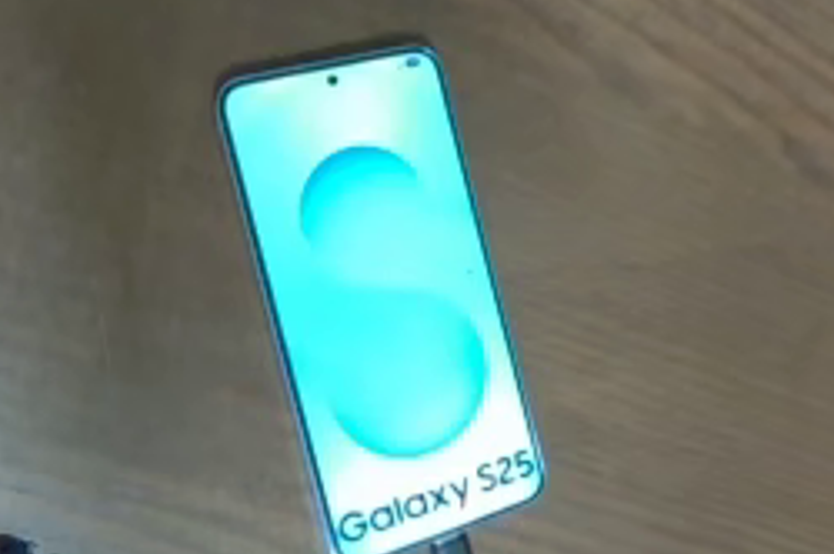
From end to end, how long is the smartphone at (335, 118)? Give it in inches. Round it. Tip to tip, the smartphone at (335, 118) measures about 6 inches.
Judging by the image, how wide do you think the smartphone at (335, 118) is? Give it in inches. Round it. Side to side, the width of the smartphone at (335, 118) is about 3 inches.
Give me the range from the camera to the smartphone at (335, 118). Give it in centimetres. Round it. Looking through the camera, the smartphone at (335, 118) is about 32 centimetres away.
